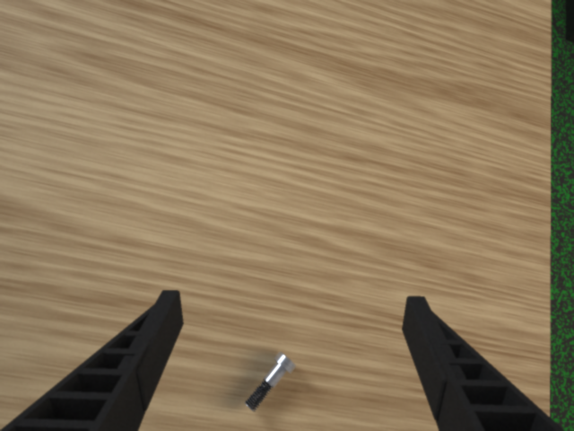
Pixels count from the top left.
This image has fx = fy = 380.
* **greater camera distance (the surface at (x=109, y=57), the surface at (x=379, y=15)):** the surface at (x=379, y=15)
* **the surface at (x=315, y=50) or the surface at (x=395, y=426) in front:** the surface at (x=395, y=426)
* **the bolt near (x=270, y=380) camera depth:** 211 millimeters
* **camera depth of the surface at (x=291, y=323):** 229 millimeters
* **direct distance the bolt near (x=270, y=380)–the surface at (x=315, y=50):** 219 millimeters
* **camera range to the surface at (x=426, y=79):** 289 millimeters
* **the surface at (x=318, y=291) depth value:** 237 millimeters
